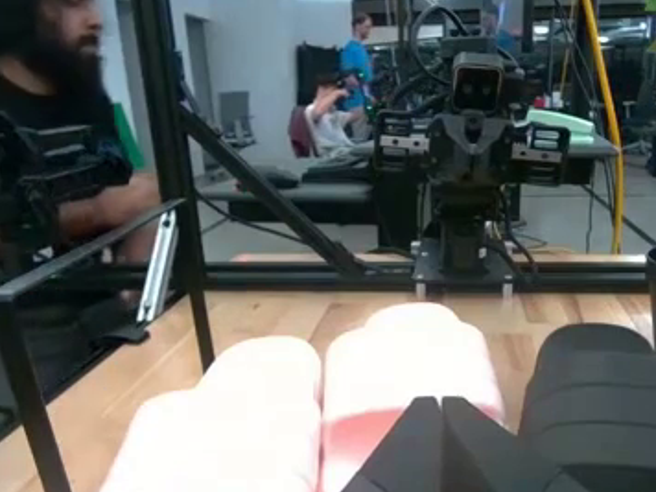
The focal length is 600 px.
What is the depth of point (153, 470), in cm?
25.4
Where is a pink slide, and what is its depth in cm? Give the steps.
Pixel: (216, 467)
Edges: (124, 442), (319, 442)
Apparent size = 319 - 124 = 195 px
Real size: about 8.9 cm
Distance from the camera = focal length * real size / apparent size = 600 * 8.9 / 195 = 27.4 cm
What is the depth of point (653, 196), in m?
4.270
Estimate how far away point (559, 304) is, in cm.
69.6
